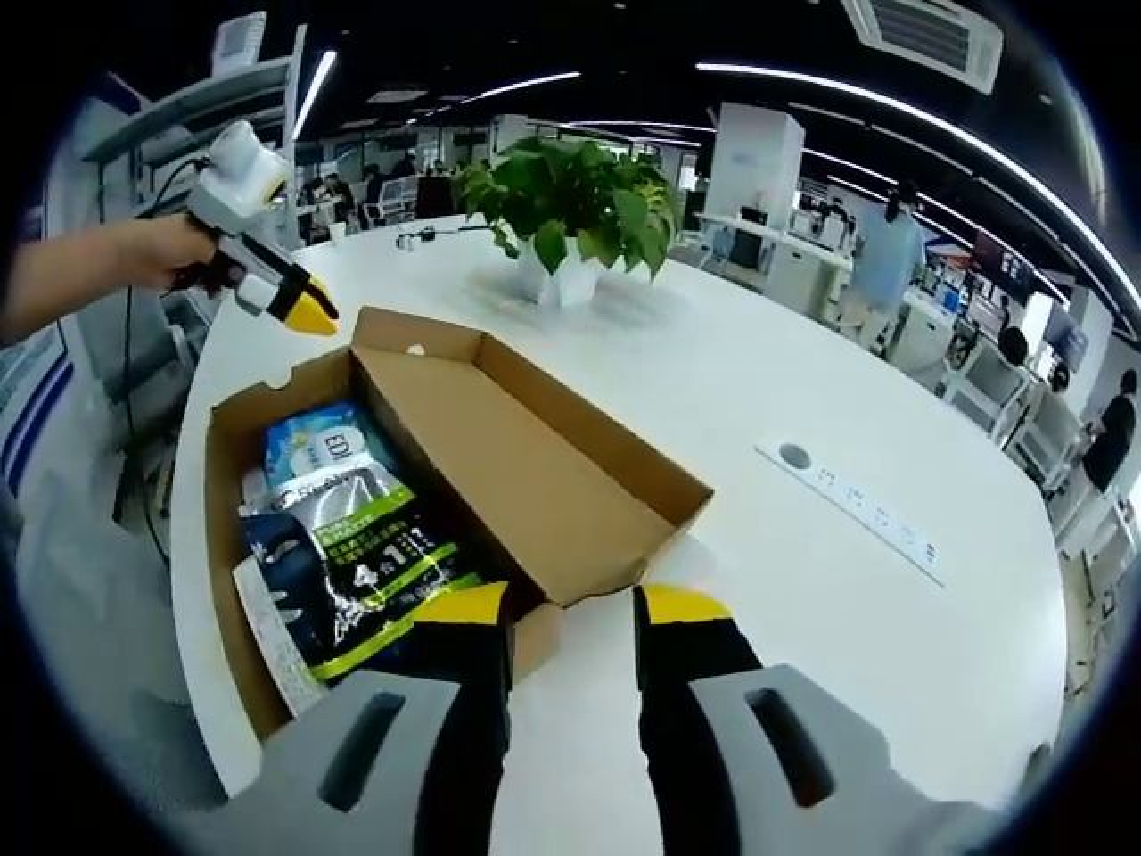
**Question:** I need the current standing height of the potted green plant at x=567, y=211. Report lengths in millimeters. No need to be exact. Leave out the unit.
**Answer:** 259

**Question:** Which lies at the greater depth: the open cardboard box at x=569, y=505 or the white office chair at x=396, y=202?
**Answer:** white office chair

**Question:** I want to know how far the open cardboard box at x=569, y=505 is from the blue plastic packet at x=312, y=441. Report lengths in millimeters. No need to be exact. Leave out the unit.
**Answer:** 229

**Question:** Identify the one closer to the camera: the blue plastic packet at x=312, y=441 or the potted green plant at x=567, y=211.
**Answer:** blue plastic packet

